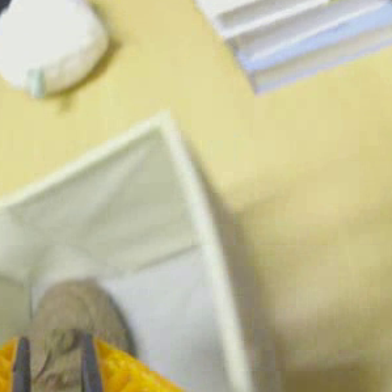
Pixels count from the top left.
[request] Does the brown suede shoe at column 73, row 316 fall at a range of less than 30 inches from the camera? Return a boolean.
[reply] True
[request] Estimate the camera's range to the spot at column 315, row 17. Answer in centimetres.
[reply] Approximately 33.7 centimetres
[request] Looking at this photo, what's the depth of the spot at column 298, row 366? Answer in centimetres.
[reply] Approximately 28.8 centimetres
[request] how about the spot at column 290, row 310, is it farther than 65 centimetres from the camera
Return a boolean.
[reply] False
